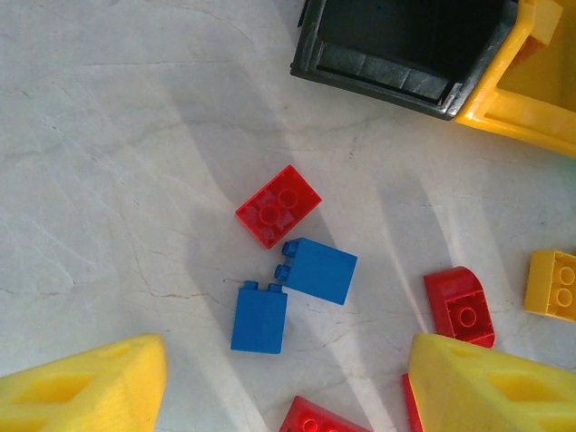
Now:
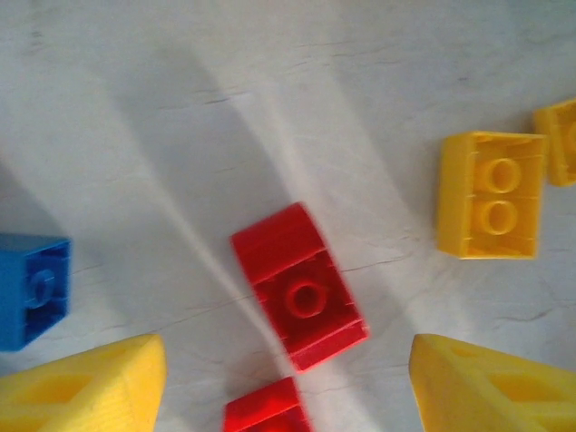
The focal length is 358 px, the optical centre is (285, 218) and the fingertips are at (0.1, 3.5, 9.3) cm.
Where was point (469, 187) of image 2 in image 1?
[551, 278]
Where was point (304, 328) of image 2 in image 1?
[464, 332]
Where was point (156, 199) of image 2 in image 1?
[387, 247]
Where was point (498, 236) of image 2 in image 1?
[562, 307]
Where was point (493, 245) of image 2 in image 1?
[559, 311]
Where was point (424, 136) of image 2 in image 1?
[521, 247]
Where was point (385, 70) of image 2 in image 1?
[506, 209]
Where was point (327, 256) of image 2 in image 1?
[482, 295]
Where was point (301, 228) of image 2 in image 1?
[469, 278]
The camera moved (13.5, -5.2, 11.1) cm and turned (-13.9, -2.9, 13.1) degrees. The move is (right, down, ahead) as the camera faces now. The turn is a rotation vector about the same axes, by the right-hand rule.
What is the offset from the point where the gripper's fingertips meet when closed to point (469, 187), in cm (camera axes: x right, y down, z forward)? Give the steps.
In image 1: (551, 278)
Lens distortion: small
With the camera's turn undone = (551, 278) rotated by (13.9, 2.9, -13.1) degrees = (580, 125)
Disparity in x = 580 - 469 = 111 px
Pixels from centre = 580 - 285 = 295 px
Depth = (focal length × move right - pixels from centre × move ahead) / disparity = (358 × 13.5 - 295 × 11.1) / 111 = (4833 - 3274.5) / 111 = 1558.5 / 111 = 14.0 cm
Right of the camera ≈ 7.3 cm
Down from the camera ≈ -1.2 cm
Offset = (right, down, depth) - fingertips = (7.3, -1.2, 14.0) - (0.1, 3.5, 9.3) = (7.2, -4.7, 4.7) cm
Between the fingers? no
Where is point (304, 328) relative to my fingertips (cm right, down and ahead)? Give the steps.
In image 1: (464, 332)
Lens distortion: small
With the camera's turn undone = (464, 332) rotated by (13.9, 2.9, -13.1) degrees = (492, 199)
Disparity in x = 492 - 304 = 188 px
Pixels from centre = 492 - 285 = 207 px
Depth = (focal length × move right - pixels from centre × move ahead) / disparity = (358 × 13.5 - 207 × 11.1) / 188 = (4833 - 2297.7) / 188 = 2535.3 / 188 = 13.5 cm
Right of the camera = (x - centre x) × depth / focal length = (304 - 285) × 13.5 / 358 = 0.7 cm
Down from the camera = (y - centre y) × depth / focal length = (328 - 218) × 13.5 / 358 = 4.1 cm
Offset = (right, down, depth) - fingertips = (0.7, 4.1, 13.5) - (0.1, 3.5, 9.3) = (0.6, 0.6, 4.2) cm
Between the fingers? no
